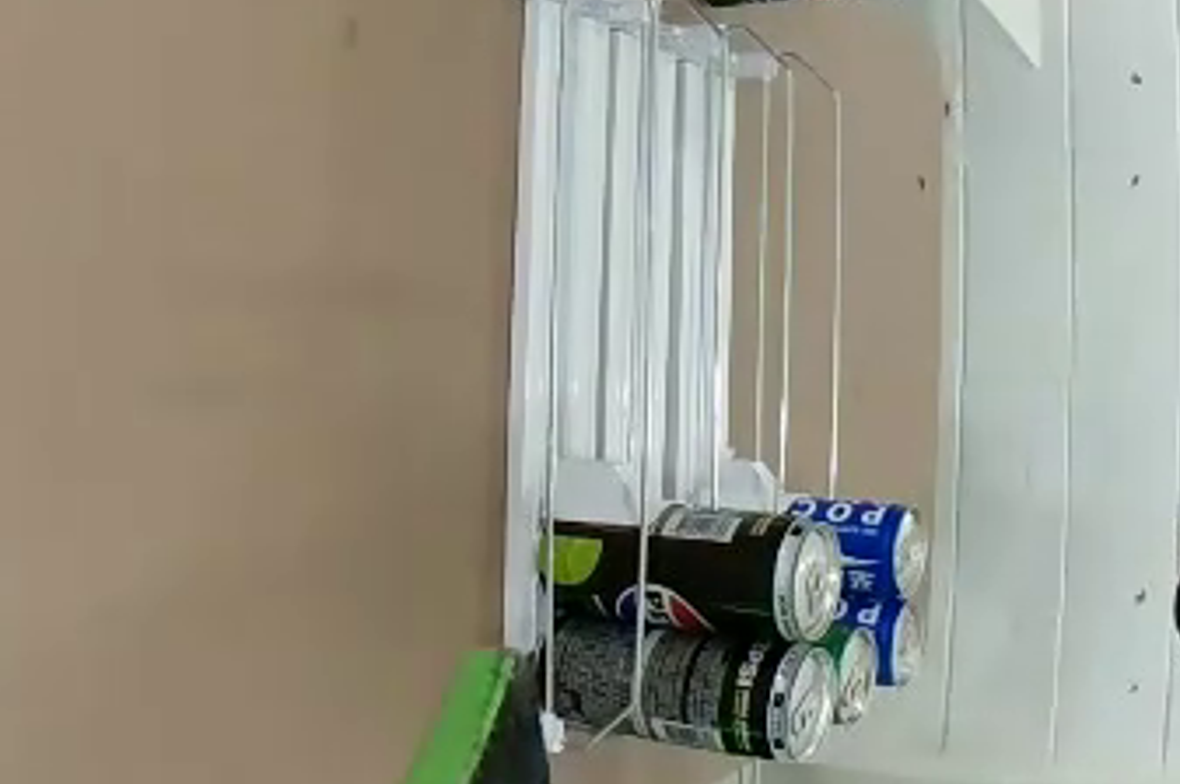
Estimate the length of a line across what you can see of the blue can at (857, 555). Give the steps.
True span ≈ 5.5 cm
Edge pixels: (857, 502), (857, 600)
Span in pixels = 600 − 502 = 98 px
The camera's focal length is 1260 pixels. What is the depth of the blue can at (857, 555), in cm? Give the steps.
Depth = focal length × true span / span in pixels = 1260 × 5.5 / 98 = 70.7 cm
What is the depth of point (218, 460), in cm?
44.1
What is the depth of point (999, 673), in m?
2.049
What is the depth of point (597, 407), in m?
0.657
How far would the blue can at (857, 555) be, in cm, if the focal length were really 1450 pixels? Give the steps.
Depth = focal length × true span / span in pixels = 1450 × 5.5 / 98 = 81.4 cm
